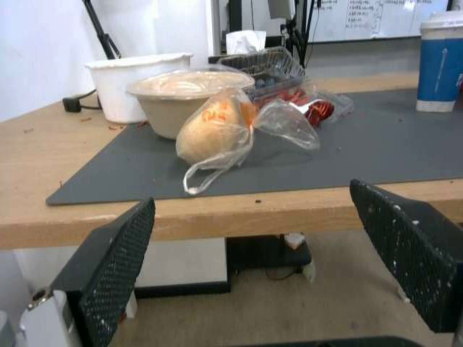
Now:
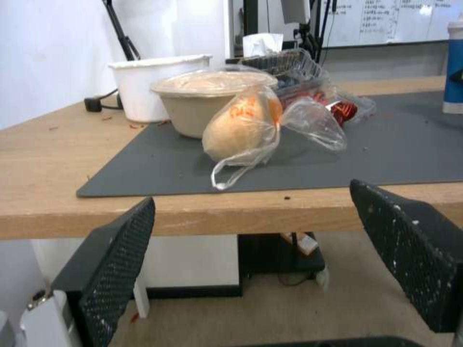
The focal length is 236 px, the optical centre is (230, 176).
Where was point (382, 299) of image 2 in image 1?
[366, 289]
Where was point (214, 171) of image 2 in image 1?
[187, 175]
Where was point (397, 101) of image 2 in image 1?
[375, 99]
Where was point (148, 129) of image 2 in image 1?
[127, 130]
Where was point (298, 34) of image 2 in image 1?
[285, 29]
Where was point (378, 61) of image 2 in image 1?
[363, 56]
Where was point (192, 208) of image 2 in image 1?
[163, 214]
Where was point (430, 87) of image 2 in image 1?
[407, 84]
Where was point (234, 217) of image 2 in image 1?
[205, 222]
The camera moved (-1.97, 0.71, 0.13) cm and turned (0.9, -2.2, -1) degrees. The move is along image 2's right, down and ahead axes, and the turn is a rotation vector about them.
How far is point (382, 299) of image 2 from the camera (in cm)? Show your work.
Same point in image 1: (366, 289)
Lens distortion: small, but non-square pixels can throw off triangulation
Depth ≈ 108.7 cm
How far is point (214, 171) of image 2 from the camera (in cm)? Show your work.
Same point in image 1: (187, 175)
Lens distortion: small
Without the rotation = (187, 175) rotated by (-0.9, 2.2, 1) degrees = (196, 178)
Shift in x = 196 - 214 = -18 px
Pixels from centre = 196 - 230 = -34 px
Depth = (focal length × move right - pixels from centre × move ahead) / shift = (236 × (-1.97) - (-34) × 0.13) / (-18) = (-464.92 - (-4.42)) / (-18) = -460.5 / (-18) = 25.6 cm
